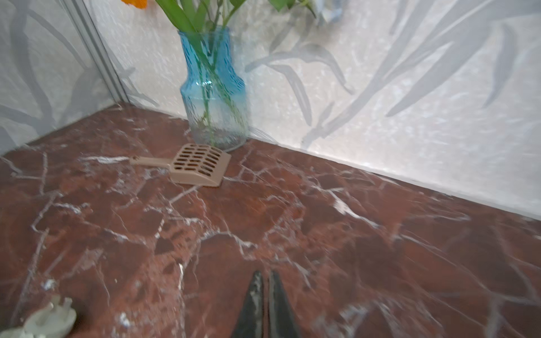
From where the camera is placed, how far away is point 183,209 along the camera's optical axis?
0.30 meters

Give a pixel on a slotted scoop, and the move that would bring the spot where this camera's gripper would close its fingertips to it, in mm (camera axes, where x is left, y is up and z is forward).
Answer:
(199,165), offset (117, 58, 243)

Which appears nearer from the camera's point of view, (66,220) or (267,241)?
(267,241)

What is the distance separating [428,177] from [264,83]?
35.9 cm

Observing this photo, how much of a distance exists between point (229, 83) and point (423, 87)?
1.044 ft

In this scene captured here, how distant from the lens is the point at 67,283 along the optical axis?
22.7cm

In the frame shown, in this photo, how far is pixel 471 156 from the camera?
0.31 meters

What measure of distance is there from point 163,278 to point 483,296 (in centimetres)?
37.5

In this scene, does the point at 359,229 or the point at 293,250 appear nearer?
the point at 293,250

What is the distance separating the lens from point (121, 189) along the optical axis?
33.2cm

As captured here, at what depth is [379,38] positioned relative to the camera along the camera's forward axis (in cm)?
28.0

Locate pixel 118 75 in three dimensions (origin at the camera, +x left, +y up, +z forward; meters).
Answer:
(0.433, 0.263, 0.564)

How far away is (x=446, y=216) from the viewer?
291 mm

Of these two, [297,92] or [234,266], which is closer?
[234,266]

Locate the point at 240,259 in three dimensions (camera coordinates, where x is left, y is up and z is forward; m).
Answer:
(0.031, -0.108, 0.247)

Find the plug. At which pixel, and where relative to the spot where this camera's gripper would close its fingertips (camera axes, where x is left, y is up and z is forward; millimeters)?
(48, 319), offset (207, -83, 86)

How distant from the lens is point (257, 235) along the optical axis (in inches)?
10.63

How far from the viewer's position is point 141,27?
436 mm

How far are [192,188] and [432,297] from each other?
356mm

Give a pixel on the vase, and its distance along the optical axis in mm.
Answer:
(215, 96), 356 mm
